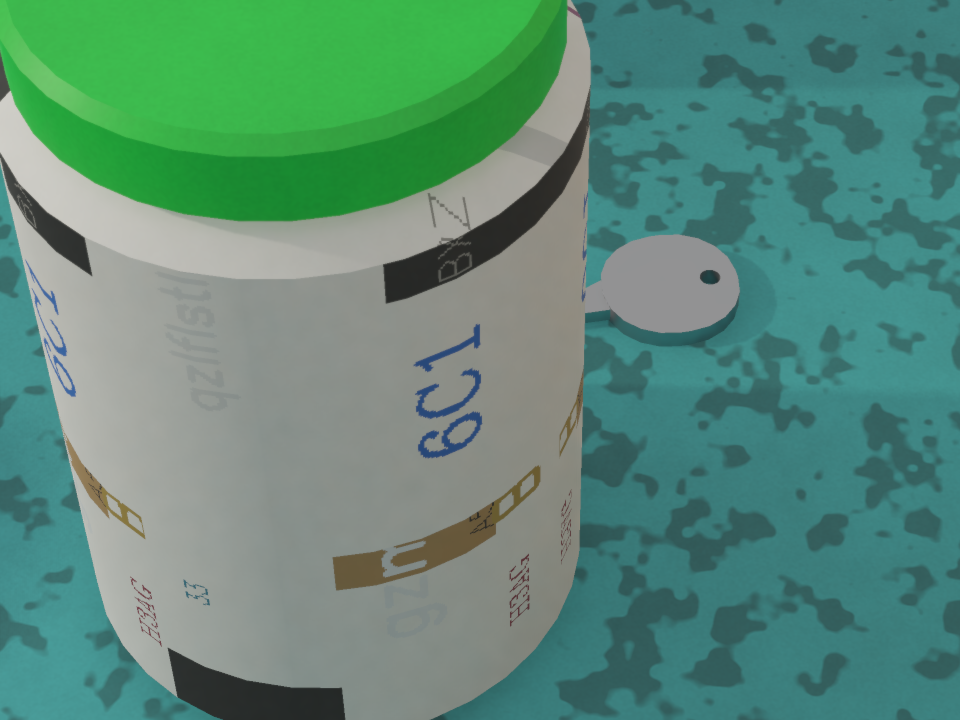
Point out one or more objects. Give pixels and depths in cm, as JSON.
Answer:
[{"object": "key", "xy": [666, 291], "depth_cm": 43.9}]

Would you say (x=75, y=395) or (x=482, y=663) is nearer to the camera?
(x=75, y=395)

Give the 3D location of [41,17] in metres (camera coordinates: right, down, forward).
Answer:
(-0.057, -0.044, 0.296)

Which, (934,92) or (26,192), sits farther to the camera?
(934,92)

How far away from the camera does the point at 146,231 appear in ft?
0.964

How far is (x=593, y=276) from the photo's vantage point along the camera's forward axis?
44.7 cm

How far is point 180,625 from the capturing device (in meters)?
0.356

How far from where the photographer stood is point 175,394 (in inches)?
12.29

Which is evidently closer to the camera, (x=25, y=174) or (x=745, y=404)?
(x=25, y=174)

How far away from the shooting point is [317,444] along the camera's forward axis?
31.5 cm

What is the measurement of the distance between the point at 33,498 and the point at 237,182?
0.477 feet

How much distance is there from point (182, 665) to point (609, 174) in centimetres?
15.3

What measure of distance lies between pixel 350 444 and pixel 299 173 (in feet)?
0.159

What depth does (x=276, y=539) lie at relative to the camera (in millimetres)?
331

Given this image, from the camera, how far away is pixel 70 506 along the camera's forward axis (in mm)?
410

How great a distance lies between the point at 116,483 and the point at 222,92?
77 millimetres

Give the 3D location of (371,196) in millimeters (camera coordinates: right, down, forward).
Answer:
(-14, -21, 288)

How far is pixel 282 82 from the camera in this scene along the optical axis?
0.940ft
